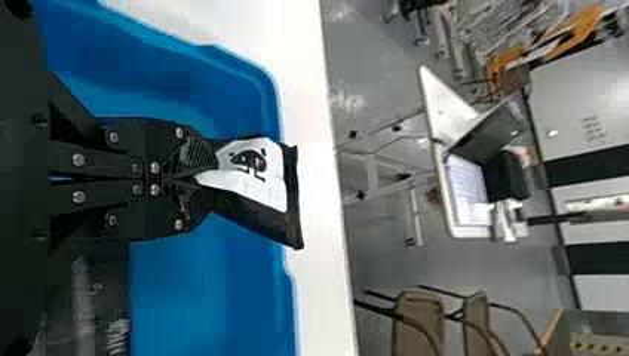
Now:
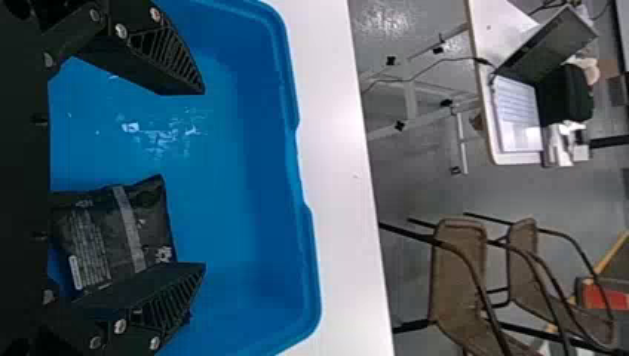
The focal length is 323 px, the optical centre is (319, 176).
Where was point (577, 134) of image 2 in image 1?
[516, 212]
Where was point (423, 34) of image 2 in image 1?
[381, 113]
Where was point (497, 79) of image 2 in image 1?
[451, 157]
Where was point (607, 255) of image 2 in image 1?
[548, 330]
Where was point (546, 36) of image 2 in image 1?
[489, 124]
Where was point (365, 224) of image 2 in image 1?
[339, 295]
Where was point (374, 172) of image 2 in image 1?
hidden
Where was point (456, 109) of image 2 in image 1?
[417, 182]
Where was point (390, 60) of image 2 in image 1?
[353, 133]
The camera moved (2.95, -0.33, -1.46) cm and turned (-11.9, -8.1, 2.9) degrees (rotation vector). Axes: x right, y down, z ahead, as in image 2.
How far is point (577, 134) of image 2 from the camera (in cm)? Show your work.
Same point in image 1: (516, 212)
Lens distortion: small
With the camera's turn undone = (516, 212) rotated by (11.9, 8.1, -2.9) degrees = (586, 132)
Parallax in x = 586 - 577 = 9 px, too small to triangulate
Depth by eye ~ 155.3 cm
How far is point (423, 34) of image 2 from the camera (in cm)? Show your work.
Same point in image 1: (381, 113)
Lens distortion: small
With the camera's turn undone = (381, 113) rotated by (11.9, 8.1, -2.9) degrees = (431, 30)
Parallax in x = 431 - 423 = 8 px, too small to triangulate
Depth by eye ~ 213.6 cm
